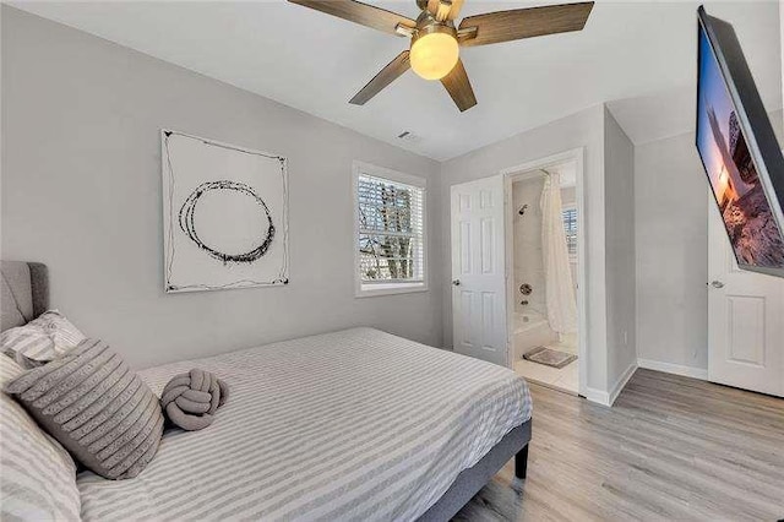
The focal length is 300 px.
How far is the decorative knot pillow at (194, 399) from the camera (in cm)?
117.2
